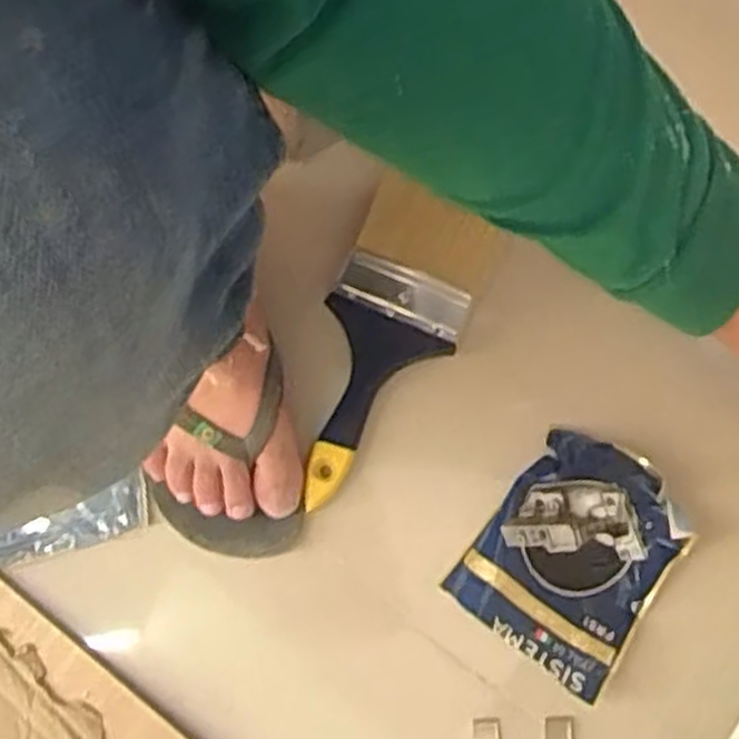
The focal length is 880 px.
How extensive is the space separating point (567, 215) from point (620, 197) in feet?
0.07

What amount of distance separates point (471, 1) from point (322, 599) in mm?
439

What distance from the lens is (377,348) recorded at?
0.61 meters

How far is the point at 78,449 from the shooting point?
196 millimetres

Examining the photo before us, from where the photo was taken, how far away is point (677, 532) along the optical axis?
21.58 inches

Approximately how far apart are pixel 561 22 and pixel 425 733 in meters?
0.45

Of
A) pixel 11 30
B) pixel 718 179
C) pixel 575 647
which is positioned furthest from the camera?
pixel 575 647

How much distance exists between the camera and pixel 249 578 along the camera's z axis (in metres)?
0.60

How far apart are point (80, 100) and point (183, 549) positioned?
0.46 meters

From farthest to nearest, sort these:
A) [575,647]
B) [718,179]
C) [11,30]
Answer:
[575,647]
[718,179]
[11,30]

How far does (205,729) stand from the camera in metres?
0.55

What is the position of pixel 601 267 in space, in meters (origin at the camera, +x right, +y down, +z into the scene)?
(0.089, -0.039, 0.339)

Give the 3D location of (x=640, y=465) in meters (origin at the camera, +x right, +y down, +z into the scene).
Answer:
(0.178, 0.063, 0.577)

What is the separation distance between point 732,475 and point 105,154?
593 millimetres

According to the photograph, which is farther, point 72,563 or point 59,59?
point 72,563

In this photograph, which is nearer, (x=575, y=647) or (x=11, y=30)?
(x=11, y=30)

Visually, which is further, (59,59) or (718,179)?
(718,179)

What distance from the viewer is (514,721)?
56.1 centimetres

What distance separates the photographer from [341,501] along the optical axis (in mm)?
623

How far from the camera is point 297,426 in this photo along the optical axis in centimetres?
59.0

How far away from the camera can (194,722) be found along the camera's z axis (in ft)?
1.81

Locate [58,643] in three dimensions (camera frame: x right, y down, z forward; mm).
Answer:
(-203, 179, 573)
